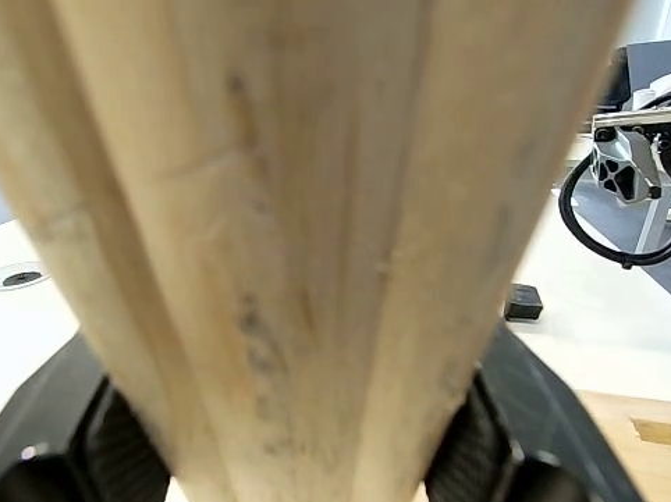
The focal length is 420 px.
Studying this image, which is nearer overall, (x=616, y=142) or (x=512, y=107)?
(x=512, y=107)

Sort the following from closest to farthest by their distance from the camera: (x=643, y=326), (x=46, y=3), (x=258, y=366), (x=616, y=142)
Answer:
(x=46, y=3) → (x=258, y=366) → (x=616, y=142) → (x=643, y=326)

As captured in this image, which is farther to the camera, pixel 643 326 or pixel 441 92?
pixel 643 326

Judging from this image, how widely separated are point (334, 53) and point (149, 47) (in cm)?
1.3

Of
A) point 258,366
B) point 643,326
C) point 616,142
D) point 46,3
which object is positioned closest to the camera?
point 46,3

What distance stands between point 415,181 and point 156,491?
64 mm

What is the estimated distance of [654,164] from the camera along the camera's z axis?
237 millimetres

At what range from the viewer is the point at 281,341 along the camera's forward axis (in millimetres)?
47

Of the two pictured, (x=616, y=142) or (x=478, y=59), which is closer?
(x=478, y=59)

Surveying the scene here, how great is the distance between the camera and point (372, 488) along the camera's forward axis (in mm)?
66

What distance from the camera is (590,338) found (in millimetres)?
315

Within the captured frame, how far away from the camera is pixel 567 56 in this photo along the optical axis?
34 mm

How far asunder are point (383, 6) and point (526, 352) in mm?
56

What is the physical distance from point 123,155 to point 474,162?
0.03 meters

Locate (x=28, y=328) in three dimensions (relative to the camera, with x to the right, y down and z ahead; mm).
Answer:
(-223, 57, 295)

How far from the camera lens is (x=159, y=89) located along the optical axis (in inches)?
1.21

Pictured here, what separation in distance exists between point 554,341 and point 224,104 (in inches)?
13.07

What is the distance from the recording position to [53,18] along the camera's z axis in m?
0.03

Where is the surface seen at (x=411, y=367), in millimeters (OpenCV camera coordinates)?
(9, 14, 53)

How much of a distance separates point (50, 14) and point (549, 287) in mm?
418

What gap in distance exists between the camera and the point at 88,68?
0.099 feet

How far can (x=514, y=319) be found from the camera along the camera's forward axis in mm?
334

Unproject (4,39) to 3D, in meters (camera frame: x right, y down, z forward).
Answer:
(-0.023, -0.015, 0.028)
